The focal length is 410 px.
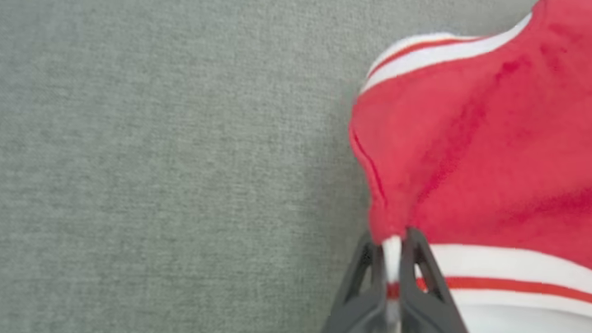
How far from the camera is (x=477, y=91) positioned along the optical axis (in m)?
0.140

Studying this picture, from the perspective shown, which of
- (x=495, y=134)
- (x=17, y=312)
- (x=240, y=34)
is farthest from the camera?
(x=240, y=34)

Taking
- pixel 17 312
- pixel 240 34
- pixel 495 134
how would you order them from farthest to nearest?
pixel 240 34, pixel 495 134, pixel 17 312

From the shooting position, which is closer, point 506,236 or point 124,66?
point 506,236

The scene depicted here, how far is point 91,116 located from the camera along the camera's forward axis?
0.144 m

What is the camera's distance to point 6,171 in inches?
5.21

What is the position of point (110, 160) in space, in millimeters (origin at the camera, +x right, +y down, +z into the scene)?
(-55, -2, 137)

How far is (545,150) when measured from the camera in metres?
0.141

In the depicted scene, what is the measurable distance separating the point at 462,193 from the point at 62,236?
0.121 m

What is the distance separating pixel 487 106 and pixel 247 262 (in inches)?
3.99

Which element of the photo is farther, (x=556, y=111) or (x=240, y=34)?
(x=240, y=34)

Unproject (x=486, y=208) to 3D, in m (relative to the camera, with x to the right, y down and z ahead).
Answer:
(0.065, 0.015, 0.130)

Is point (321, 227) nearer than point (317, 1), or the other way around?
point (321, 227)

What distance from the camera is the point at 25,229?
0.125 meters

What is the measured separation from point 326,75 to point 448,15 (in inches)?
3.33

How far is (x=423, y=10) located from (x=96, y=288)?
17.9cm

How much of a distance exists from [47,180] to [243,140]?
2.22 inches

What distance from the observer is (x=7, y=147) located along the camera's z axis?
13.6 centimetres

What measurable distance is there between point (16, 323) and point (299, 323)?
0.071m

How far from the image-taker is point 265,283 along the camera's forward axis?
0.123 metres

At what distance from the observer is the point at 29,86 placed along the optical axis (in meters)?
0.147

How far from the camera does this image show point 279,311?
120mm

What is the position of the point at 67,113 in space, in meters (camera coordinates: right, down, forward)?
(-0.071, -0.017, 0.144)
